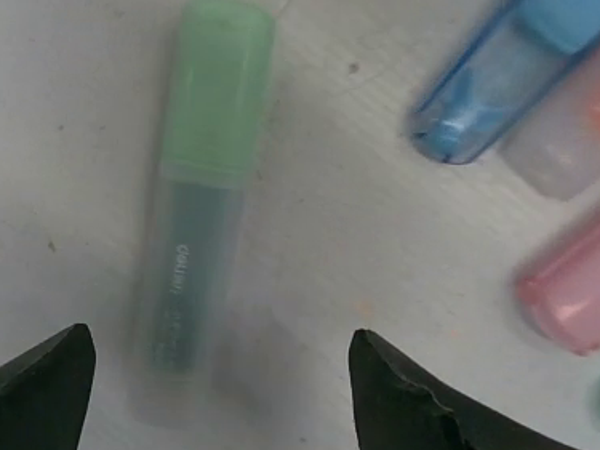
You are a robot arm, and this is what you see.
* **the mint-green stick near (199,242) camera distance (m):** 0.168
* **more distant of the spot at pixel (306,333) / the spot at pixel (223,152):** spot at pixel (306,333)
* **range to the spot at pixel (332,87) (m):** 0.174
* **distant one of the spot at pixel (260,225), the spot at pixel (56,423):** spot at pixel (260,225)
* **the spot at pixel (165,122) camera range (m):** 0.163
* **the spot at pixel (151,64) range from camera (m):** 0.171
